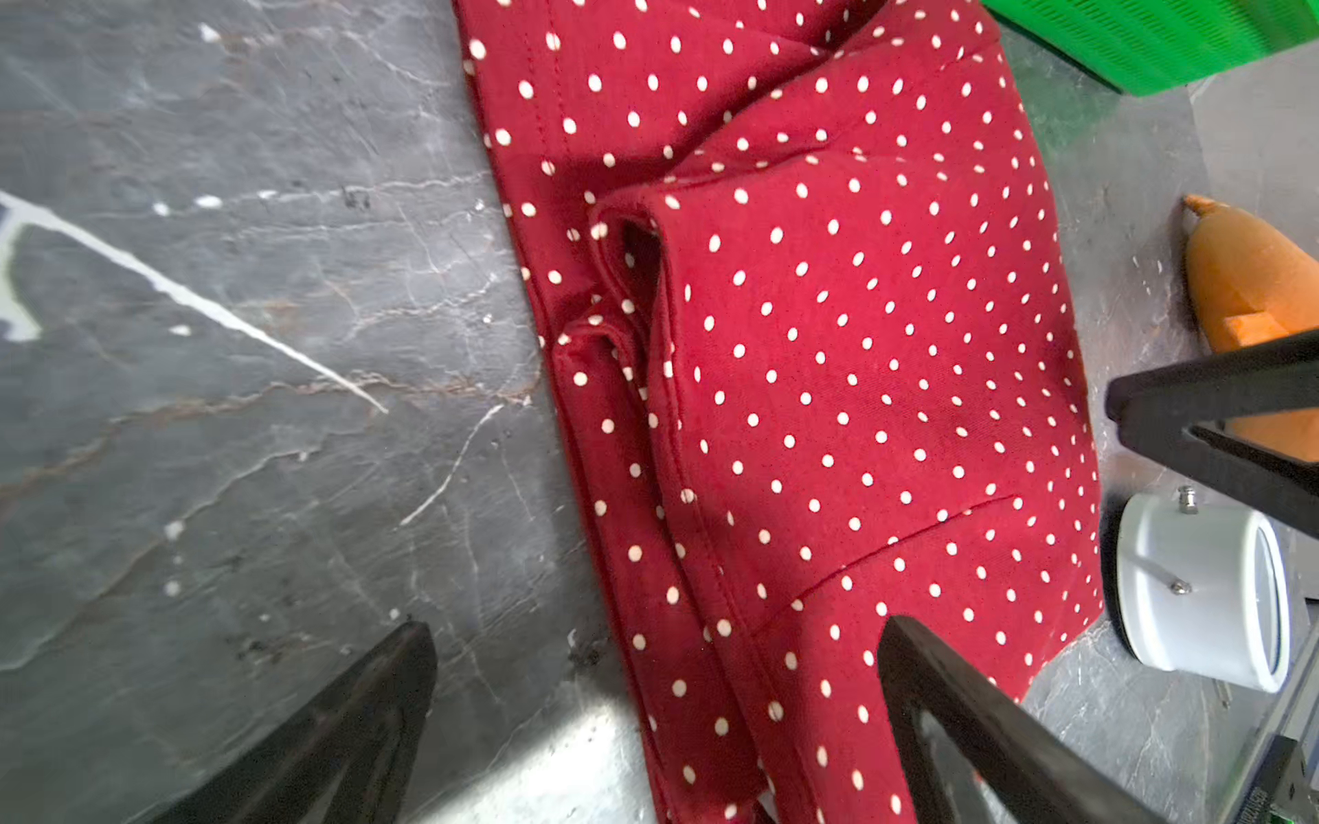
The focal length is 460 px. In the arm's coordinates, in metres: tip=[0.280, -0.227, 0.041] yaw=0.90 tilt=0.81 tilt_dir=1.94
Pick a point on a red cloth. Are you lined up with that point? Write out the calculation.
Red cloth: pixel (780, 207)
Spot straight below the gripper: (625, 633)
Offset right in the image ≈ 0.027 m
Offset up in the image ≈ 0.095 m
Image right, in the arm's axes = (cos(yaw), sin(yaw)) = (cos(0.90), sin(0.90)) = (0.622, 0.783)
Image up, in the arm's axes = (-sin(yaw), cos(yaw)) = (-0.783, 0.622)
Move = offset right × image right + offset up × image up = 0.027 × (0.622, 0.783) + 0.095 × (-0.783, 0.622) = (-0.058, 0.080) m
New position = tip + move = (0.280, -0.227) + (-0.058, 0.080) = (0.222, -0.147) m
Distance to move = √((-0.058)² + 0.080²) = 0.099 m
Lined up (within 0.02 m)? 0.099 ≥ 0.02, so no
